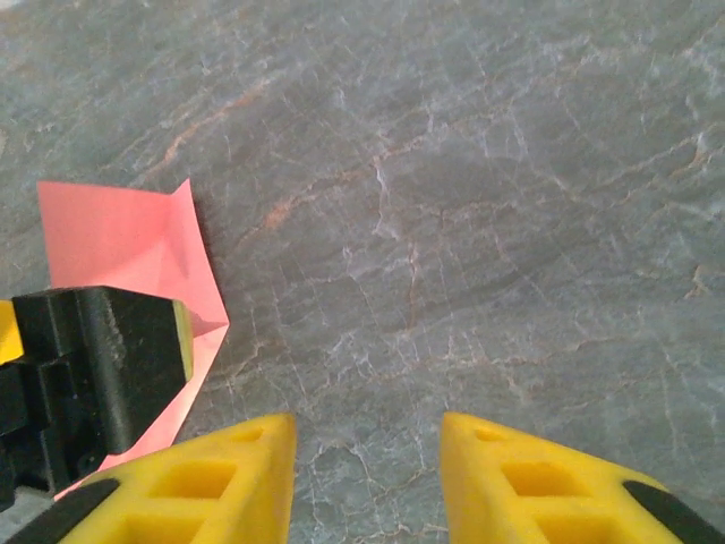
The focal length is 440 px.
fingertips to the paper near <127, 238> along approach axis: 6.8 inches
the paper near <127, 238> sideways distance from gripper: left by 5.6 inches
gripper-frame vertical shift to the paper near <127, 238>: down by 1.0 inches
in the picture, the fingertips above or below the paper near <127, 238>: below
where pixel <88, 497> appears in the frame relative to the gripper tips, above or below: below
